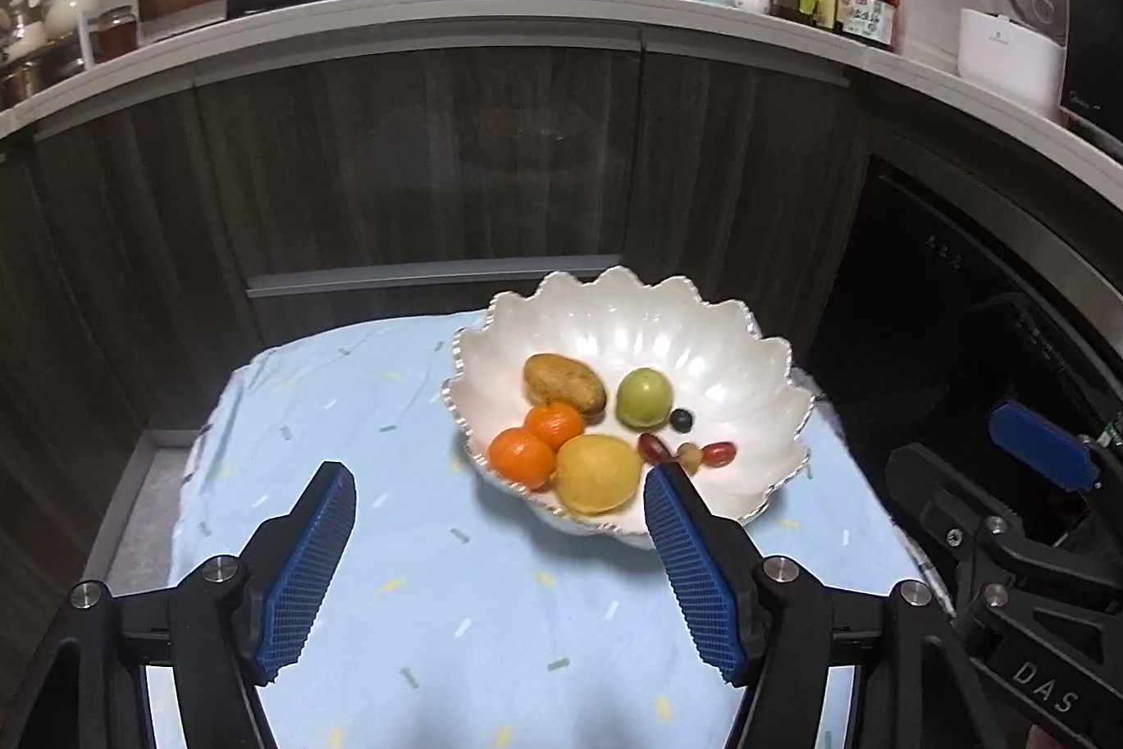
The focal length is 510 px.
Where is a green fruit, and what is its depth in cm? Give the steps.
Pixel: (644, 401)
Edges: (644, 367), (644, 428)
Span in the image = 428 - 367 = 61 px
Actual span ~ 4.8 cm
Distance from the camera = focal length * actual span / span in the image = 510 * 4.8 / 61 = 40.1 cm
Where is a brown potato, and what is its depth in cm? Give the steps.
Pixel: (553, 378)
Edges: (523, 373), (606, 394)
Span in the image = sqrt((606 - 523)**2 + (394 - 373)**2) = 86 px
Actual span ~ 6.8 cm
Distance from the camera = focal length * actual span / span in the image = 510 * 6.8 / 86 = 40.3 cm
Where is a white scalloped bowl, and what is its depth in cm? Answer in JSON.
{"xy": [617, 323], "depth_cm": 46.9}
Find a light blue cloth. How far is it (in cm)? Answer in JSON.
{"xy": [494, 678], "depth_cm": 24.9}
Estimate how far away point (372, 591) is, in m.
0.29
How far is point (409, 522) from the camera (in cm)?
33.8
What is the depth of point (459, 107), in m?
0.58
